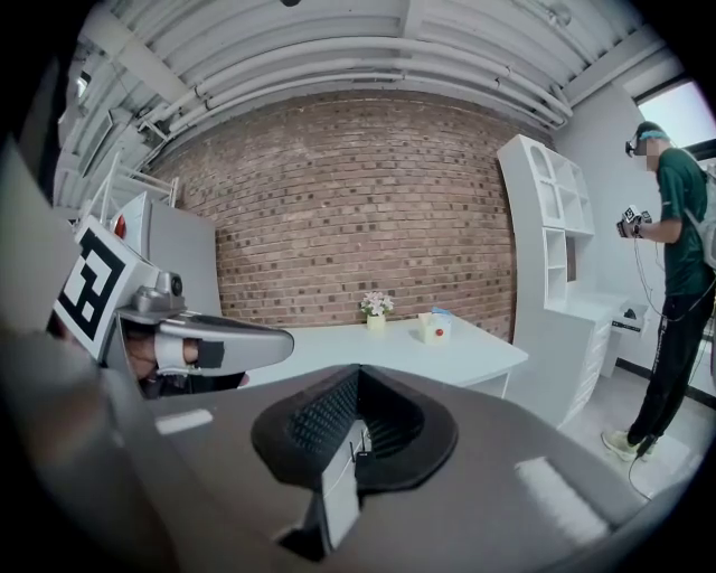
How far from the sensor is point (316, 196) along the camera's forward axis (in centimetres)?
95.5

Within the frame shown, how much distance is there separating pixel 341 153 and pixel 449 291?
1.13 meters

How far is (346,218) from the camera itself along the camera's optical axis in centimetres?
97.0

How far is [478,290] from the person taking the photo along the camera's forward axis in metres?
1.01

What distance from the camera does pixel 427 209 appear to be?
96.6cm

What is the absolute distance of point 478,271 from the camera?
1.00m

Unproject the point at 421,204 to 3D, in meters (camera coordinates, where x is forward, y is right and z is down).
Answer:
(0.963, 0.377, -0.499)

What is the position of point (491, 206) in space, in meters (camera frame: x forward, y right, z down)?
(0.960, 0.929, -0.552)

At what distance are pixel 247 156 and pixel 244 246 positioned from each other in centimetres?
69.1

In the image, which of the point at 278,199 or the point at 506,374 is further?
the point at 278,199

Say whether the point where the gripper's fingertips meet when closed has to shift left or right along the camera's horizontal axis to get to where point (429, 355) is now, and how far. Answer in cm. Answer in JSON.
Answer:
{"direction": "right", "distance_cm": 25.8}

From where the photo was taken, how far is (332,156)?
36.62 inches

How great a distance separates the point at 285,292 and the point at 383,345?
0.68m

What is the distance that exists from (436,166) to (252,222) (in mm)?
1280

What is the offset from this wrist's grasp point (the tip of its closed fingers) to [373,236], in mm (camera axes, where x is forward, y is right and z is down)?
(874, 81, -336)

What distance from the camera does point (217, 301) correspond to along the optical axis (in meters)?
0.93

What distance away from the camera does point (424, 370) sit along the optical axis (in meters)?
0.48

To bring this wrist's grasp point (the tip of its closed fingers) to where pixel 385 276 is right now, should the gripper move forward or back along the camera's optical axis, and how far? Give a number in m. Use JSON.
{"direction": "forward", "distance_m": 0.896}

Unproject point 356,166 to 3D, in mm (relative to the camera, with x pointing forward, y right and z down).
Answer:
(938, -27, -744)

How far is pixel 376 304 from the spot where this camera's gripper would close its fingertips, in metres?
0.74

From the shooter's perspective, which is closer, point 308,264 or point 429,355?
point 429,355

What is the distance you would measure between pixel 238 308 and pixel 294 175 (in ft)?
3.18

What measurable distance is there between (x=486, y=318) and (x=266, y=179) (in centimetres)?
179.3

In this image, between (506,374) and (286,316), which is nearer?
(506,374)

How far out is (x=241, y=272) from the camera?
1.00m
